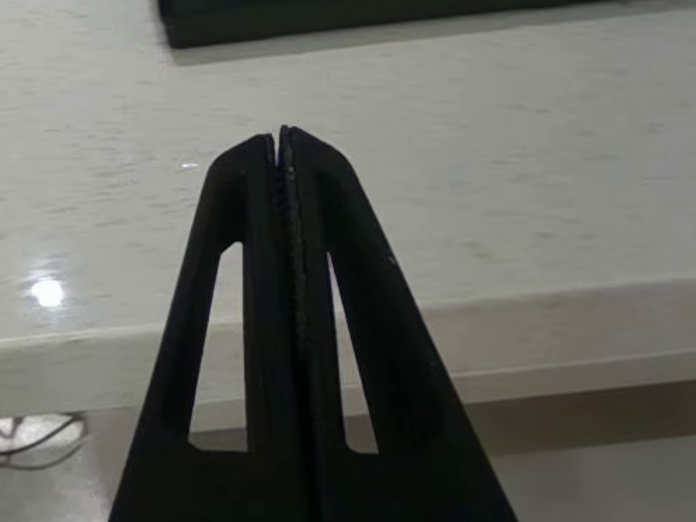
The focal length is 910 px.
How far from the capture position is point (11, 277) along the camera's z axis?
0.269 metres

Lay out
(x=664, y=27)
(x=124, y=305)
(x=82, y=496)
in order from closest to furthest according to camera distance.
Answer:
(x=124, y=305) → (x=664, y=27) → (x=82, y=496)

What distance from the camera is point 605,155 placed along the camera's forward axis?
1.061ft

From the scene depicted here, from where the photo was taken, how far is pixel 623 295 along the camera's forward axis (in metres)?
0.294

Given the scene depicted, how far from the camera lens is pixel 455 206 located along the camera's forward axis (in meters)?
0.302

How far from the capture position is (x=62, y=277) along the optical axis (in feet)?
0.887

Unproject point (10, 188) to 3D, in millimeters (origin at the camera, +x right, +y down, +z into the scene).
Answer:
(-113, -24, 293)

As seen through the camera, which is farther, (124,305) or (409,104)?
(409,104)

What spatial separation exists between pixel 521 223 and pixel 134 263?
122 mm

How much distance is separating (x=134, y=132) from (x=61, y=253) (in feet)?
0.195

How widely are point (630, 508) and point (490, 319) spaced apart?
462 mm

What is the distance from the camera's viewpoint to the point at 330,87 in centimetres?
33.9

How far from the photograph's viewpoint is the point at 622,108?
342 mm

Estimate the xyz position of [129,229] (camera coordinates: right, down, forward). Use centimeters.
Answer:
(-7.0, -1.0, 28.5)

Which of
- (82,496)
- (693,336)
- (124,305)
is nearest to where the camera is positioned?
(124,305)

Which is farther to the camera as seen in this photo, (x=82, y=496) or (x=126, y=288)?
(x=82, y=496)

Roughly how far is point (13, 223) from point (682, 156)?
225 mm

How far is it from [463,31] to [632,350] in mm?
139

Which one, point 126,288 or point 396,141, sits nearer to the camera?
point 126,288

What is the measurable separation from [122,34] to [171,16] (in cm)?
2.6

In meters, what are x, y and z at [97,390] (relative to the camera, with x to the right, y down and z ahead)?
(-0.078, 0.041, 0.279)

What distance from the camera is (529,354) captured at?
307 millimetres

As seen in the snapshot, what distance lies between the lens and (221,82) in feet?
1.103
